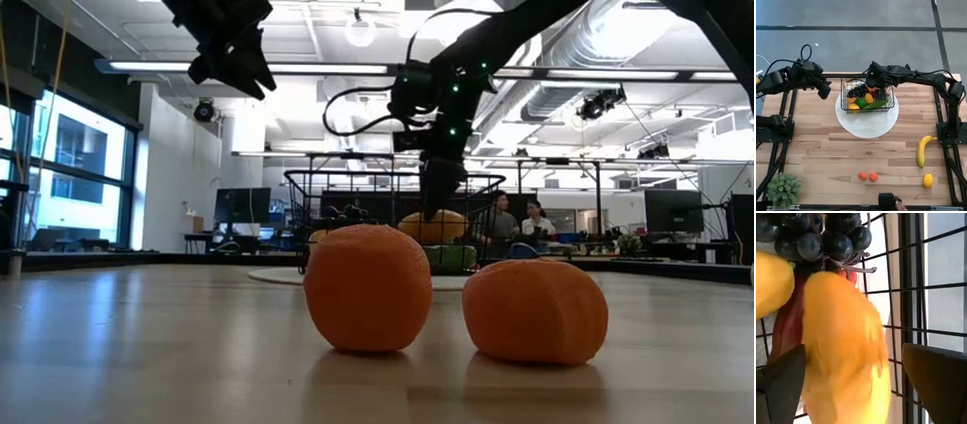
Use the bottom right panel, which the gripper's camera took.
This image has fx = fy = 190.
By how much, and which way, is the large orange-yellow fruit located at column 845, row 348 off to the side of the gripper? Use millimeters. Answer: left: 6 mm
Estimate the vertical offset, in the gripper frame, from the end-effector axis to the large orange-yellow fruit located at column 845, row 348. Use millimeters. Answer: up: 5 mm
